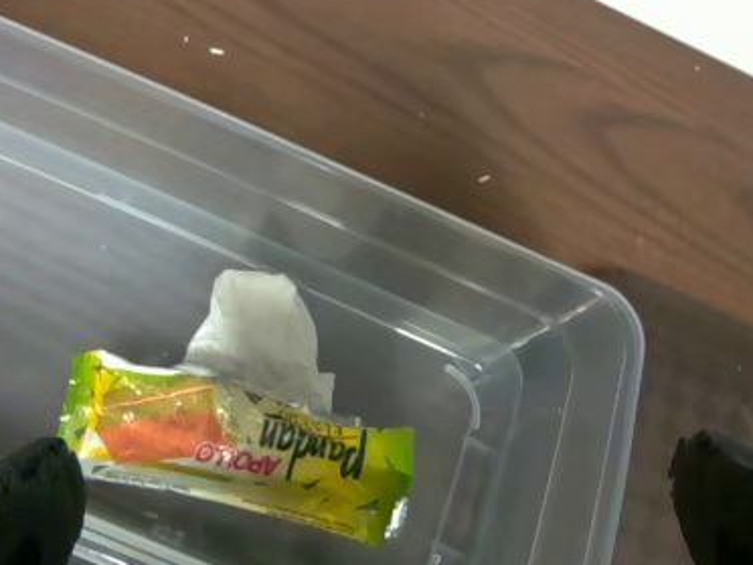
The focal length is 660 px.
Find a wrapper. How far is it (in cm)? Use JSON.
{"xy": [162, 428], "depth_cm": 24.5}
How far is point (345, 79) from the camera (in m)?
0.374
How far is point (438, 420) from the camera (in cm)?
30.2
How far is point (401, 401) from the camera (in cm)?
30.2
